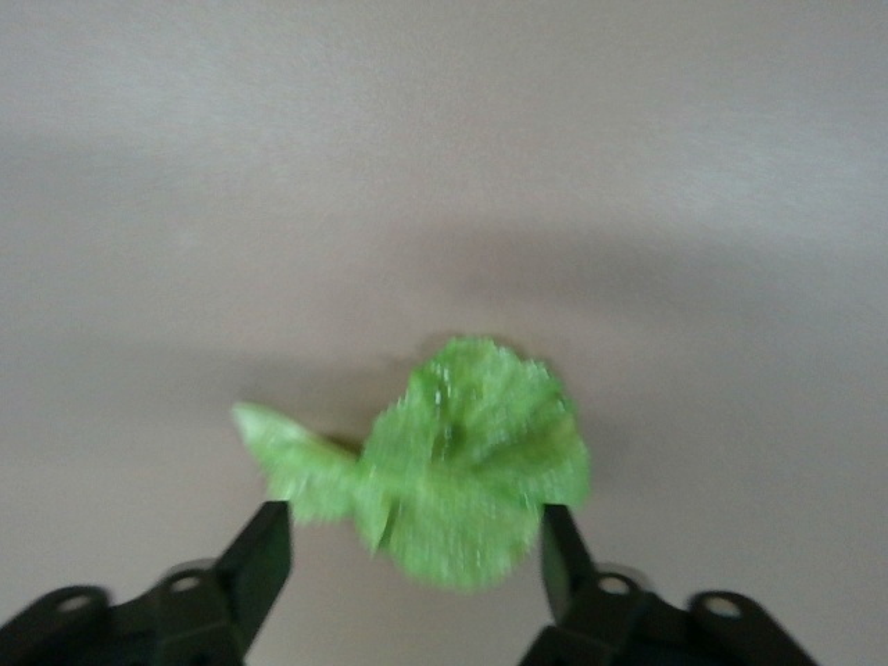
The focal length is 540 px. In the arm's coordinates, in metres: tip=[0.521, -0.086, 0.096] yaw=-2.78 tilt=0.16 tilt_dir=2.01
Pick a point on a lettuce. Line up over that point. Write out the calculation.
Lettuce: at (451, 465)
Where the gripper would land: (423, 428)
Gap right in the picture ≈ 0.013 m
Gap up in the picture ≈ -0.020 m
Picture right, in the arm's axes = (cos(yaw), sin(yaw)) = (cos(-2.78), sin(-2.78)) = (-0.935, -0.354)
Picture up, in the arm's axes = (-sin(yaw), cos(yaw)) = (0.354, -0.935)
Move = gap right × picture right + gap up × picture up = 0.013 × (-0.935, -0.354) + (-0.020) × (0.354, -0.935) = (-0.019, 0.014) m
Goal = tip + move = (0.521, -0.086) + (-0.019, 0.014) = (0.502, -0.072) m
Distance to move = √((-0.019)² + 0.014²) = 0.024 m
Lined up to begin with (within 0.02 m)? 0.024 ≥ 0.02, so no
